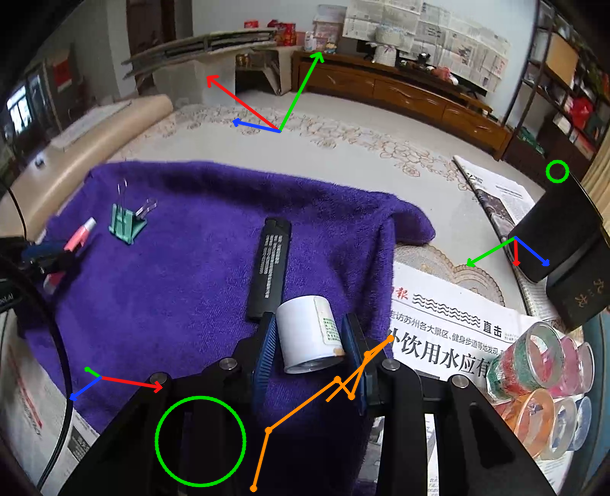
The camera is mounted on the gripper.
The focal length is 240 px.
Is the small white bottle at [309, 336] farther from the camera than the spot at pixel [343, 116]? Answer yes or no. No.
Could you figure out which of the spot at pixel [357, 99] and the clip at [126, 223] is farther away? The spot at pixel [357, 99].
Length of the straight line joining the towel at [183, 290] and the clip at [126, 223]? 9.2cm.
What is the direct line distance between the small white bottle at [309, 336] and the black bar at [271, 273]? 5.7cm.
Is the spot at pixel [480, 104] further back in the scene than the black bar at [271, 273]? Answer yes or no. Yes.
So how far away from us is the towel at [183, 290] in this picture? 14.5cm.
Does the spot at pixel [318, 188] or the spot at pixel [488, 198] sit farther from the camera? The spot at pixel [488, 198].
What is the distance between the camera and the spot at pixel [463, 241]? 19.8cm.
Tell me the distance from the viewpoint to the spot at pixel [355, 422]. 9.1cm.
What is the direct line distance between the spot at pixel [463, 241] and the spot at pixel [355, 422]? 19.5cm.
